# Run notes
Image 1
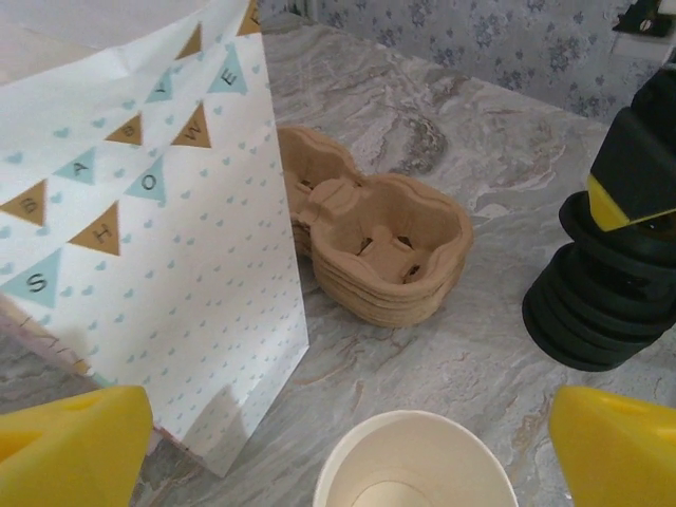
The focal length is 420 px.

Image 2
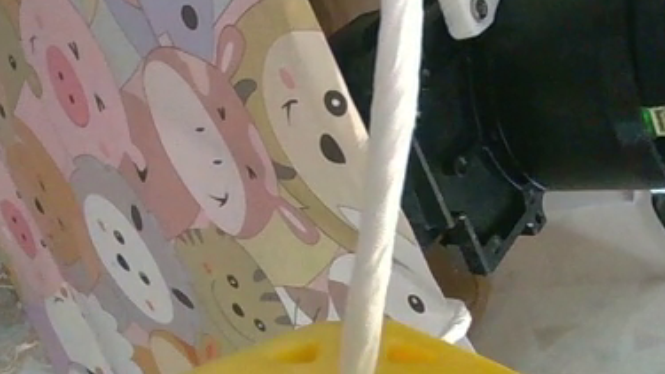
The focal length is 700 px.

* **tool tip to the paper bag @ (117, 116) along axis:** 91 millimetres
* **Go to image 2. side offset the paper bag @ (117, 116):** 59 millimetres to the left
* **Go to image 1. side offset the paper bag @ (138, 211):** 67 millimetres to the left
